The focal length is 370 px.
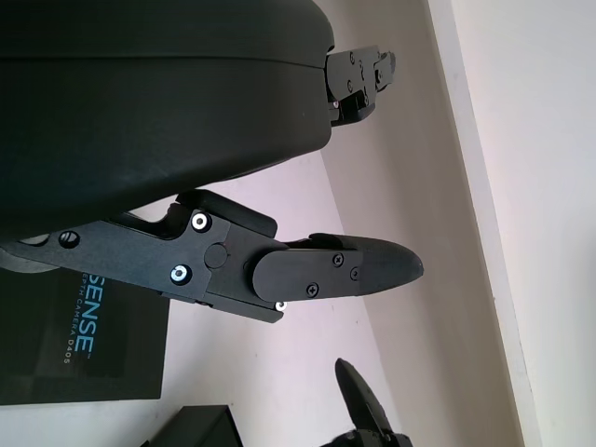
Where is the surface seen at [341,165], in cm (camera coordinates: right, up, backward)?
(7.1, 8.9, -59.1)

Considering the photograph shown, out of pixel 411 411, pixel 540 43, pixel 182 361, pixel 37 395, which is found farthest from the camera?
pixel 411 411

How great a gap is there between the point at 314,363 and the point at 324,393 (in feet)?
0.123

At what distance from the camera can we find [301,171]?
1.609 feet

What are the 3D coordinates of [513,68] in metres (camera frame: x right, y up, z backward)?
(0.285, 0.200, -0.477)

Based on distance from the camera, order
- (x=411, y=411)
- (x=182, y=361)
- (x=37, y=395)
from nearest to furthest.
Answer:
1. (x=37, y=395)
2. (x=182, y=361)
3. (x=411, y=411)

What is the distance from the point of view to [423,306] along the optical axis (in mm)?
619

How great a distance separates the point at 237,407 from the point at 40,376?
168mm

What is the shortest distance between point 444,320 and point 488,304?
2.96 inches

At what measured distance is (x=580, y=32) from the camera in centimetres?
43.9

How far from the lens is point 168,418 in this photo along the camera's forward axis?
22.0 cm

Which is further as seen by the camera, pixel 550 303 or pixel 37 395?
pixel 550 303

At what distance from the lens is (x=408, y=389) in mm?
646

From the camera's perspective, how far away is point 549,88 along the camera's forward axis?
1.531 ft

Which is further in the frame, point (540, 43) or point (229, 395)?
point (540, 43)

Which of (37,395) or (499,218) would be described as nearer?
(37,395)

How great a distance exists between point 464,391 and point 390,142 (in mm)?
459

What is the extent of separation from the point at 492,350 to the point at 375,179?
0.347 meters

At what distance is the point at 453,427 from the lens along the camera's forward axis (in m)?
0.672

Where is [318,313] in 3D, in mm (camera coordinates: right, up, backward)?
(24, -107, -421)

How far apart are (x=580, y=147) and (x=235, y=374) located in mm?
508

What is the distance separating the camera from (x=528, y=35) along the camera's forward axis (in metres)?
0.461

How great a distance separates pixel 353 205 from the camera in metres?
0.607
